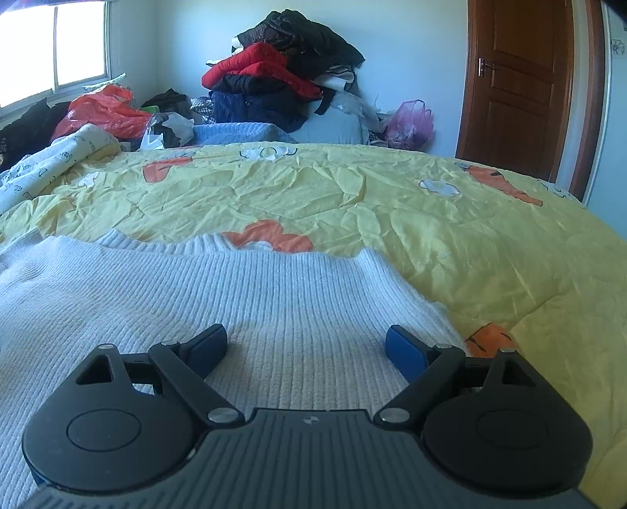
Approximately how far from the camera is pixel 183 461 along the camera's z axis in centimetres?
4.1

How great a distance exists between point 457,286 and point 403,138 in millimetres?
1700

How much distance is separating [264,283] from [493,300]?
0.544 feet

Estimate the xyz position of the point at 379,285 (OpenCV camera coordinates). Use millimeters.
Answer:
(41, 15, 163)

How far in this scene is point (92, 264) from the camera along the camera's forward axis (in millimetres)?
174

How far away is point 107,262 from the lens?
179 mm

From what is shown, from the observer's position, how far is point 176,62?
2004 mm

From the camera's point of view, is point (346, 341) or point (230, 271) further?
point (230, 271)

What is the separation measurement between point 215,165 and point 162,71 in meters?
2.615

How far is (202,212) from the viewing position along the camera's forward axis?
0.308m

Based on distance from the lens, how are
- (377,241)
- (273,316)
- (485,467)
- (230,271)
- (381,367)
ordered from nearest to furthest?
1. (485,467)
2. (381,367)
3. (273,316)
4. (230,271)
5. (377,241)

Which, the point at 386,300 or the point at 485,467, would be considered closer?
the point at 485,467

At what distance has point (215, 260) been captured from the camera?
19.7 centimetres

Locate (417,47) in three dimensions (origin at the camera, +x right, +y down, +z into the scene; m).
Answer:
(0.764, -1.475, 1.520)

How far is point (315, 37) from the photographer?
4.627ft

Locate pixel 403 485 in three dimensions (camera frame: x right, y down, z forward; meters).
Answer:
(0.017, 0.039, 0.037)

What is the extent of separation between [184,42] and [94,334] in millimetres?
2807

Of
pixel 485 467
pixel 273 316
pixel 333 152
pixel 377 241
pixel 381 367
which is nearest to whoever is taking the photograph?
pixel 485 467

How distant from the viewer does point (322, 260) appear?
18.6cm

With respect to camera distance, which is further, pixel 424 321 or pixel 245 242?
pixel 245 242

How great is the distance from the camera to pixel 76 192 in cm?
37.1

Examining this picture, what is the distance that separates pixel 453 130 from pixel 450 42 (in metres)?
0.676

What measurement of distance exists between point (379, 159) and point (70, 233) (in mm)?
472
